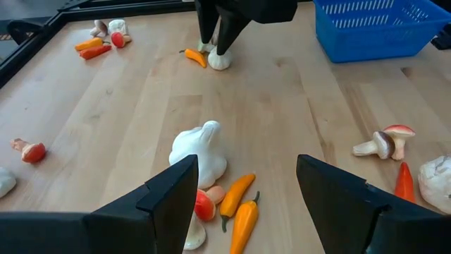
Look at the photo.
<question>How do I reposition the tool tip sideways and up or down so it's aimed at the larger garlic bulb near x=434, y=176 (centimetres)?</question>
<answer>15.8 centimeters right and 4.4 centimeters down</answer>
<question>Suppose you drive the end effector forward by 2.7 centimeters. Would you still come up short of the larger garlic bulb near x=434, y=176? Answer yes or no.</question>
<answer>Yes</answer>
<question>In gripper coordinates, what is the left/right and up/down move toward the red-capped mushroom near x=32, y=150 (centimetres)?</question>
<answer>23.6 centimeters left and 5.7 centimeters down</answer>
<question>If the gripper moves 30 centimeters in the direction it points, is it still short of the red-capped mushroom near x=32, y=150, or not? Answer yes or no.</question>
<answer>No</answer>
